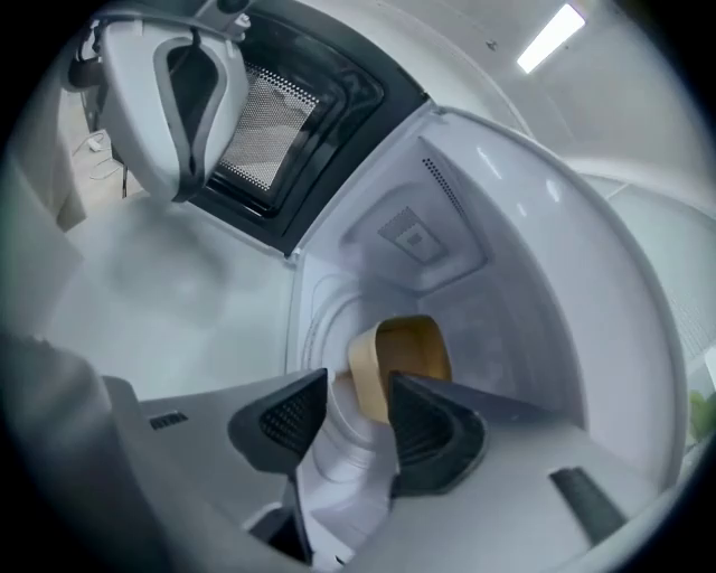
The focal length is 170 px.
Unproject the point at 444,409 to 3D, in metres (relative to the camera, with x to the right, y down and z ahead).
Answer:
(0.030, 0.044, 0.049)

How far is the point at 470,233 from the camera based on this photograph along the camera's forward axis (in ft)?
0.694

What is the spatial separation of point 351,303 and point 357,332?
0.039m

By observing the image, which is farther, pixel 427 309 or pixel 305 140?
pixel 427 309

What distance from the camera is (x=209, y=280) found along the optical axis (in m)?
0.152

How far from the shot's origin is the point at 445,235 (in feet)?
0.765

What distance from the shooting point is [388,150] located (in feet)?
0.385

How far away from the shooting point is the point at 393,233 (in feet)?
0.725

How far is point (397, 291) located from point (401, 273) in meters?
0.036

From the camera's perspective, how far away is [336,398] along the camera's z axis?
147mm

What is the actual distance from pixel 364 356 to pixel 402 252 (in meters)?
0.170

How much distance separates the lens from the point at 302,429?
2.68 inches

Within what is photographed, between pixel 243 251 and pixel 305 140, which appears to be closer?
pixel 305 140

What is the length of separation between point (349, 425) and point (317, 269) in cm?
18.1

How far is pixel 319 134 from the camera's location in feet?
0.380

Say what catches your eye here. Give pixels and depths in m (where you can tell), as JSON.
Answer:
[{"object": "microwave", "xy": [505, 223]}, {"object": "container", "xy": [408, 351], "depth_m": 0.240}]

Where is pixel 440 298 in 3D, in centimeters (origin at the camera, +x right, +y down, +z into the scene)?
(16.4, 2.5, 32.6)

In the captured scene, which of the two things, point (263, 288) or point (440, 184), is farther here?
point (263, 288)
